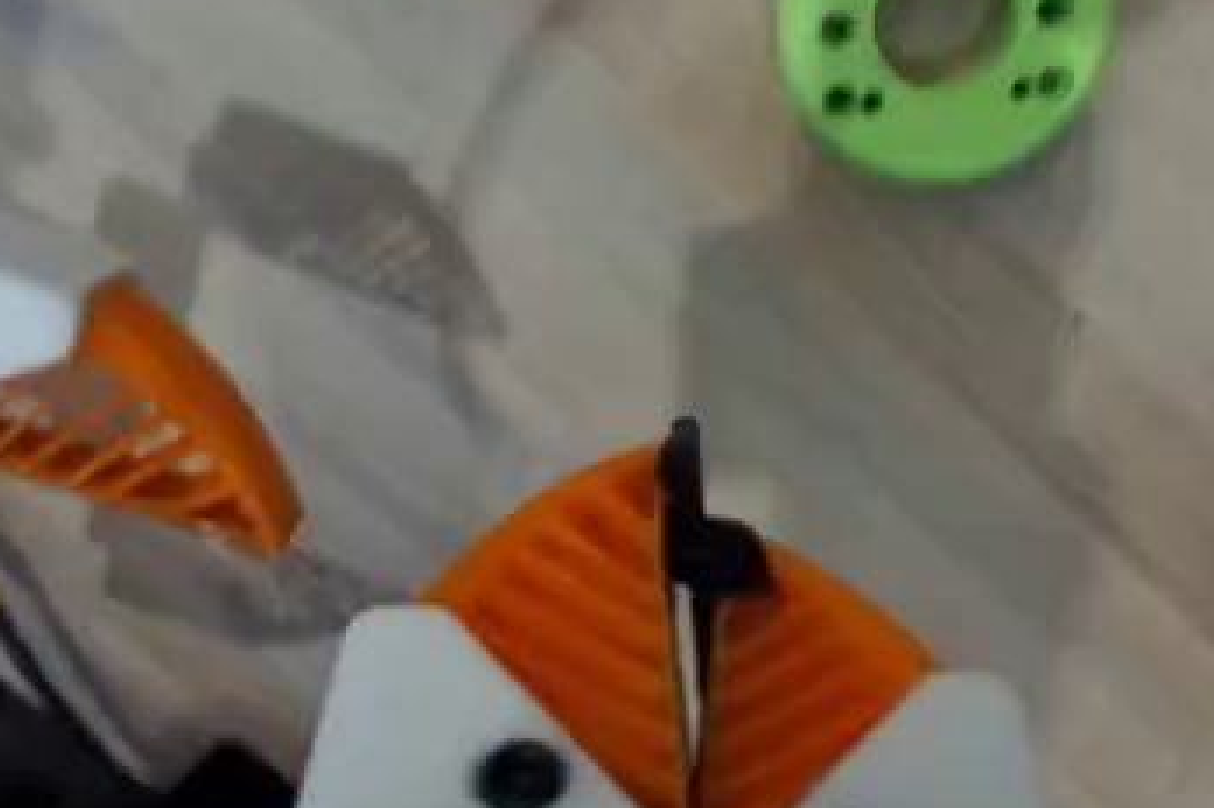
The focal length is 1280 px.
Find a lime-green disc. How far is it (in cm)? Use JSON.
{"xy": [946, 127], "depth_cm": 34.8}
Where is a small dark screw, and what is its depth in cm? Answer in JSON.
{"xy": [519, 771], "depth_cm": 13.8}
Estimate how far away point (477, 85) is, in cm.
37.2
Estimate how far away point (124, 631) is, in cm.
45.2
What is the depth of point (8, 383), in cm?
23.2
